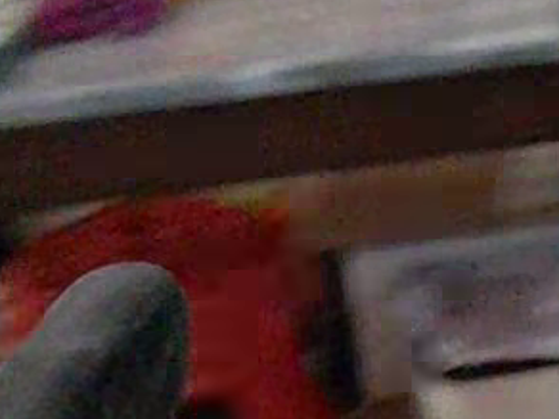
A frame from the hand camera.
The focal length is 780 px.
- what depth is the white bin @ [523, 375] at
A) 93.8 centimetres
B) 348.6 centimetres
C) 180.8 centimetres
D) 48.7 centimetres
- A) 93.8 centimetres
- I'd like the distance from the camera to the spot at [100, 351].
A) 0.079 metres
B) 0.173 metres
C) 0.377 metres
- A) 0.079 metres
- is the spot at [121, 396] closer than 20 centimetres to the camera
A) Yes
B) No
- A) Yes
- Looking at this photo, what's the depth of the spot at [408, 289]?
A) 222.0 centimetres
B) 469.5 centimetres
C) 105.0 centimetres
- C) 105.0 centimetres
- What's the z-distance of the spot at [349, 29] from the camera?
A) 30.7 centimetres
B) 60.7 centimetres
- B) 60.7 centimetres
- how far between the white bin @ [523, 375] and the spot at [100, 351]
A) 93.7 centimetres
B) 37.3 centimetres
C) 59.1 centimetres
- A) 93.7 centimetres
